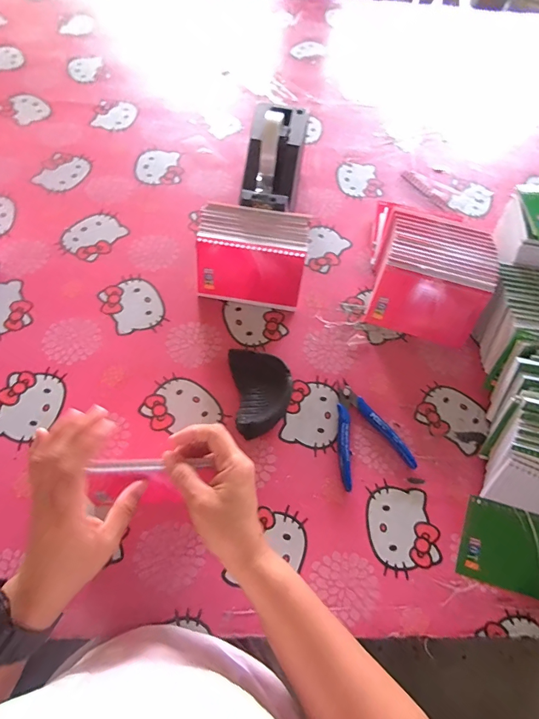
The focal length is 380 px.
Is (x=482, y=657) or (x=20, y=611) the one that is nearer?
(x=20, y=611)

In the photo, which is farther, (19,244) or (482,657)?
(482,657)

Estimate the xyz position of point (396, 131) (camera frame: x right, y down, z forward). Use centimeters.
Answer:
(22.4, -40.2, 67.5)

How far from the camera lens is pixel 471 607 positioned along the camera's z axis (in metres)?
0.375

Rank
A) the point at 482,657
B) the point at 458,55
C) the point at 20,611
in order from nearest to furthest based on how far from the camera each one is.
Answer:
the point at 20,611
the point at 458,55
the point at 482,657

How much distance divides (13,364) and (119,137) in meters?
0.416

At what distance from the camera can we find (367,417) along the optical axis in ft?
1.459

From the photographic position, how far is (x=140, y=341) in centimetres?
47.2

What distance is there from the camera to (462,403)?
0.467m

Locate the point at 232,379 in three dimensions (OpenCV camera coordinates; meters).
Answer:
(-0.044, 0.024, 0.456)

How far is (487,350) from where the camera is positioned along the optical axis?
1.590 ft

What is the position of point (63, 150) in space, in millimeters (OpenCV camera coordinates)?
(-322, -325, 598)

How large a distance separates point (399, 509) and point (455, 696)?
1073 millimetres

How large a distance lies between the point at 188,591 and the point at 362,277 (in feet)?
1.410

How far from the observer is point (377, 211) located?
57.6 centimetres

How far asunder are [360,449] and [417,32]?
3.147 feet

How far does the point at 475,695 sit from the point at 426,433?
1.108 m

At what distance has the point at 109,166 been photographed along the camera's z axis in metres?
0.597

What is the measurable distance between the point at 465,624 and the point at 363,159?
25.52 inches

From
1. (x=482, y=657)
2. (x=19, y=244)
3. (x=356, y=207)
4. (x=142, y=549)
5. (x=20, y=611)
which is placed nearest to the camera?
(x=20, y=611)

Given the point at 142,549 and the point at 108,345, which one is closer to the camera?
the point at 142,549

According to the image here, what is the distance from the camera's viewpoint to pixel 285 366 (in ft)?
1.467

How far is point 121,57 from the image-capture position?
720 mm
